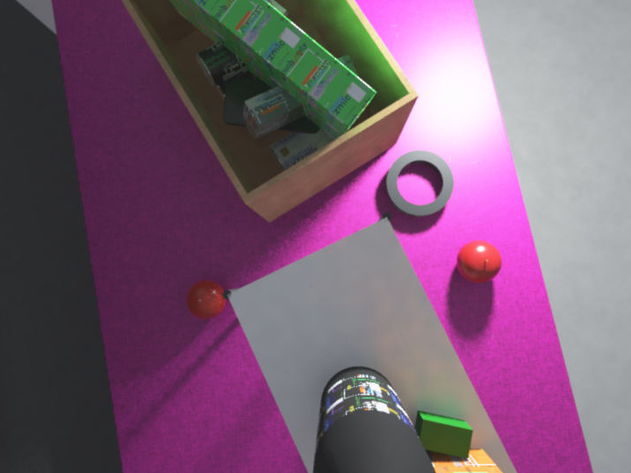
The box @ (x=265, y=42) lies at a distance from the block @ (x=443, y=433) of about 45.0 centimetres.
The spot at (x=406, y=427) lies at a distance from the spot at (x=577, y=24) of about 186.0 centimetres.
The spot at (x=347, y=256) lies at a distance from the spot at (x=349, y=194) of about 34.4 centimetres.
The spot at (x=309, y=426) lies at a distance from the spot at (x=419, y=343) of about 13.6 centimetres.
